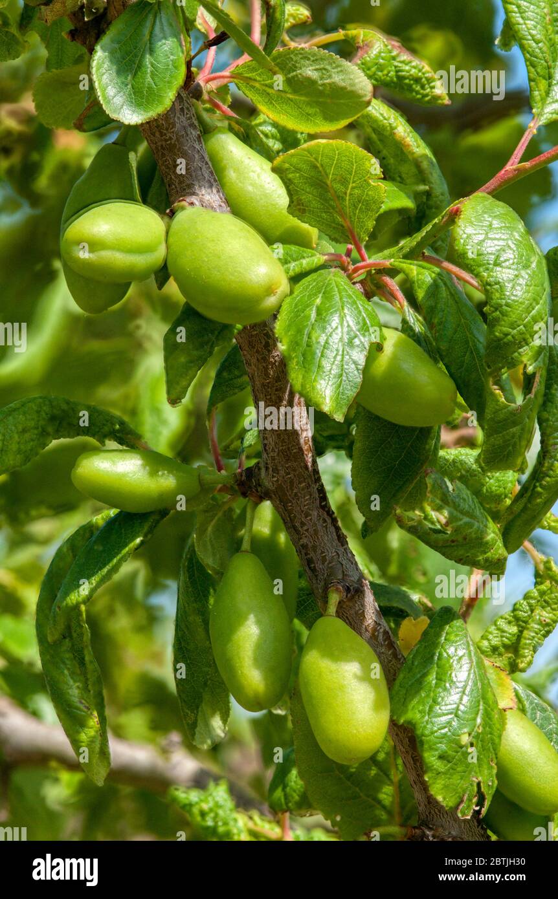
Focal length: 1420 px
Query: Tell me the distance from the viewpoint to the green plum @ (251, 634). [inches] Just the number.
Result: 12.2
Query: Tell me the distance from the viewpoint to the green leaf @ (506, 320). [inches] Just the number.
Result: 11.6
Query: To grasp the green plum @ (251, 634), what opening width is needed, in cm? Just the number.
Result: 1.7
